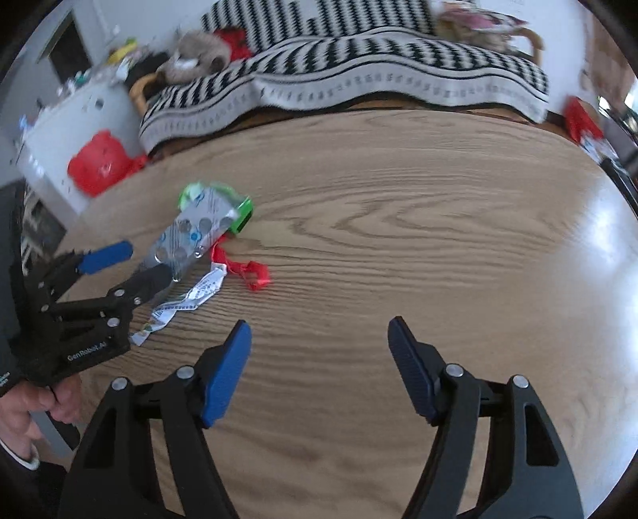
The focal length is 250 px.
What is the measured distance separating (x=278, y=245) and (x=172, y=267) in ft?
0.27

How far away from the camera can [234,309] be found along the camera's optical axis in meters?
0.16

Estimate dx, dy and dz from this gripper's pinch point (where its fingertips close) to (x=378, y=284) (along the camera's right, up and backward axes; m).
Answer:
(0.035, 0.022, -0.018)

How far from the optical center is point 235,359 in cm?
9.2

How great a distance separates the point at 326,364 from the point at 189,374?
0.08m

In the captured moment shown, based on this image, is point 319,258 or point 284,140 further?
point 284,140

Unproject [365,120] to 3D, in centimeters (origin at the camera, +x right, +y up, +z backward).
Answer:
(5.6, 17.6, -26.6)

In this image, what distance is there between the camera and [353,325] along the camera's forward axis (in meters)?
0.14

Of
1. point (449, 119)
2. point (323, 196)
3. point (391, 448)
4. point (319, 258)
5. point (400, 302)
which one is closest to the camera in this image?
point (391, 448)

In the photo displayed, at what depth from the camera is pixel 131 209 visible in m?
0.28

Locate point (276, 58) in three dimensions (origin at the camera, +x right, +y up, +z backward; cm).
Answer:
(-14.5, 66.9, -59.3)

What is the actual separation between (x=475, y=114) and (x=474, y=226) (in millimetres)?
739

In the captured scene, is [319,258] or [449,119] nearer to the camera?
[319,258]

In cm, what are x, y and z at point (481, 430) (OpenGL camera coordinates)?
(8.7, -9.1, -8.5)

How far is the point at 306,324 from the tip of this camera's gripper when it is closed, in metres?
0.02

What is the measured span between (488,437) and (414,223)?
0.496 feet

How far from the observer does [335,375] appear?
0.401ft

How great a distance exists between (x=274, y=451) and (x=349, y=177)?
0.21 metres

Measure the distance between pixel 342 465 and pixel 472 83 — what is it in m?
0.89

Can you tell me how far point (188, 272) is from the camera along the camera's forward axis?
7.20 inches

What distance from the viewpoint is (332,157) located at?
22.9 centimetres

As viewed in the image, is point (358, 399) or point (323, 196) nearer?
point (358, 399)

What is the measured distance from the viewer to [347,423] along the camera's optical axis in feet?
0.35

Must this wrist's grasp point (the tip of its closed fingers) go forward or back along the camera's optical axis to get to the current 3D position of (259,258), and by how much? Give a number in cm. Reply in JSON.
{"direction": "forward", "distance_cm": 4.7}

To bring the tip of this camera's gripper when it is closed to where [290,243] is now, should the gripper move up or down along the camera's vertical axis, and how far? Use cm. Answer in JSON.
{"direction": "up", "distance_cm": 4.9}

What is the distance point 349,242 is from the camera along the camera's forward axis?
0.554 feet

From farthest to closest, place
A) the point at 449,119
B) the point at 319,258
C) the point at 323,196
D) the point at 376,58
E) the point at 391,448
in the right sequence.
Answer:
the point at 376,58
the point at 449,119
the point at 323,196
the point at 319,258
the point at 391,448
